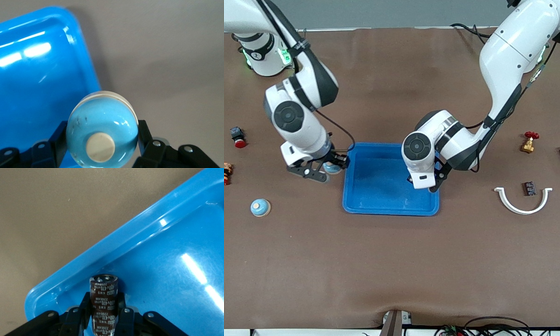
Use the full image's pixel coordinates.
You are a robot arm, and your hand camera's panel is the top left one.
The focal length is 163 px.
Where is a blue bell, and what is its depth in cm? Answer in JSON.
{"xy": [102, 134], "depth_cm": 11.2}
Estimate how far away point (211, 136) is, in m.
0.283
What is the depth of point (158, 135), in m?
0.287
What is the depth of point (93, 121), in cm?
11.6
